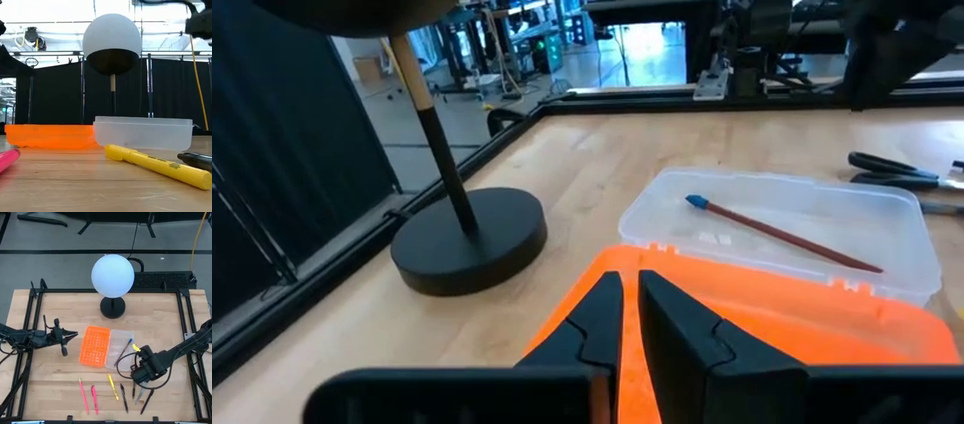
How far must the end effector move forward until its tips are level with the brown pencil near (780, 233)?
Roughly 21.6 cm.
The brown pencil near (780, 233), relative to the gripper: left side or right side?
Right!
